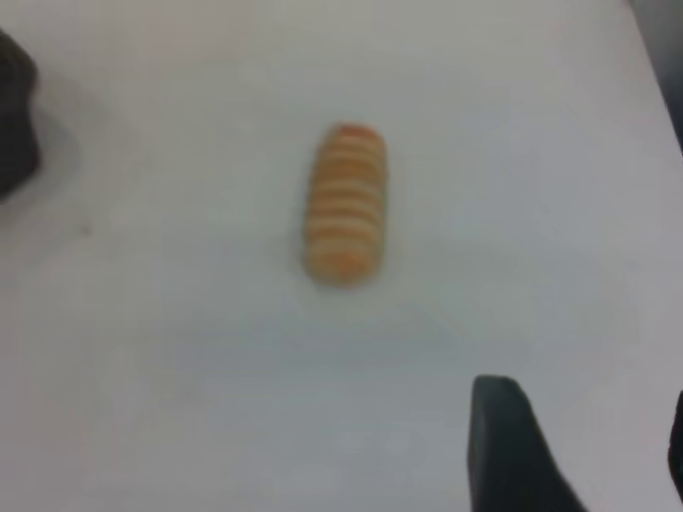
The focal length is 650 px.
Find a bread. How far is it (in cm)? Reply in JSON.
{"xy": [344, 206], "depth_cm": 50.0}
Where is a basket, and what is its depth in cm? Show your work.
Pixel: (16, 118)
Endpoints: (19, 46), (19, 186)
Size in the image = 186 - 46 = 140 px
Actual size ≈ 11.3 cm
Distance from the camera = focal length · actual size / size in the image = 650 · 11.3 / 140 = 52.5 cm
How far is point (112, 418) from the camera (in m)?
0.455
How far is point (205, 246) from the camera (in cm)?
52.8
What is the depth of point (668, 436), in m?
0.452
